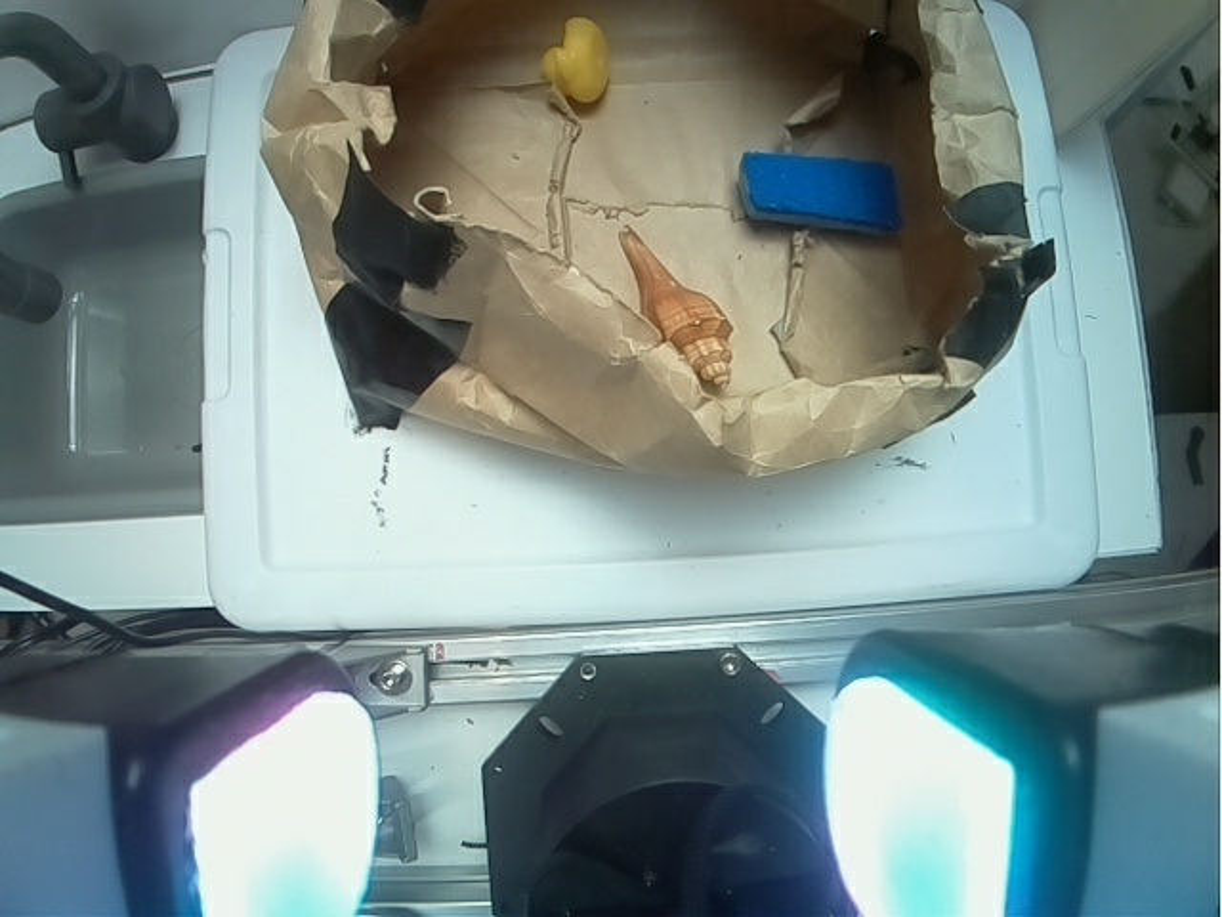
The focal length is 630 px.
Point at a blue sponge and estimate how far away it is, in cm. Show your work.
Pixel: (818, 191)
Edges: (739, 185), (897, 201)
Span in pixels = √((897 − 739)² + (201 − 185)²) = 159 px
Real span ≈ 7.2 cm
Depth = focal length × real span ÷ span in pixels = 630 × 7.2 ÷ 159 = 28.5 cm
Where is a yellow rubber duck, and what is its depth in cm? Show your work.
Pixel: (577, 58)
Edges: (543, 62), (608, 62)
Span in pixels = 608 − 543 = 65 px
Real span ≈ 3.1 cm
Depth = focal length × real span ÷ span in pixels = 630 × 3.1 ÷ 65 = 30.0 cm
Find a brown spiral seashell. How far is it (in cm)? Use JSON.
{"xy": [680, 316], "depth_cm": 27.3}
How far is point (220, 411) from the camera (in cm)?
31.9
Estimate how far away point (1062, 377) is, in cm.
30.4
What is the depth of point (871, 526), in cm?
30.1
